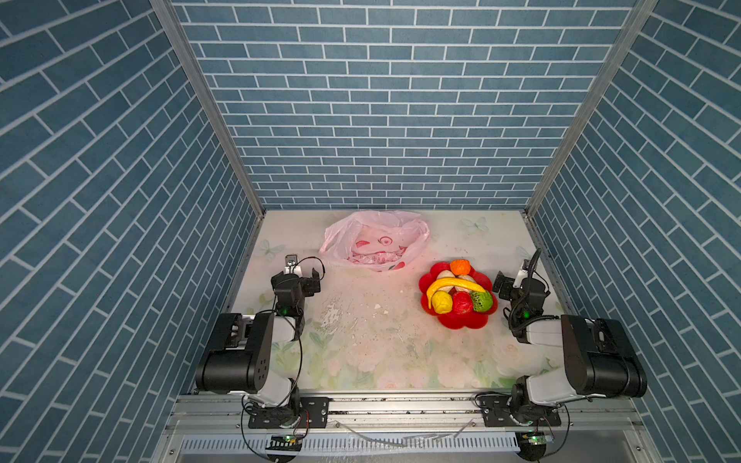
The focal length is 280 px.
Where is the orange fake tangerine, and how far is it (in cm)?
(459, 267), 94.7 cm
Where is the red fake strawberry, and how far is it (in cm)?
(462, 303), 89.4 cm
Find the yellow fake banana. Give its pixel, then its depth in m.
(451, 281), 0.910 m
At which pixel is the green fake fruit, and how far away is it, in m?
(482, 301), 0.886 m
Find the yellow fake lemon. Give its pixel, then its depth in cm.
(442, 302), 89.7 cm
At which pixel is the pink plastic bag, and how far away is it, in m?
(378, 240), 1.131 m
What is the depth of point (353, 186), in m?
1.18
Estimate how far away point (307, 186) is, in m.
1.17
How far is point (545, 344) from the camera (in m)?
0.62
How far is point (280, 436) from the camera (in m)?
0.73
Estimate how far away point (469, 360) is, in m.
0.84
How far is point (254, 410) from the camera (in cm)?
74.9
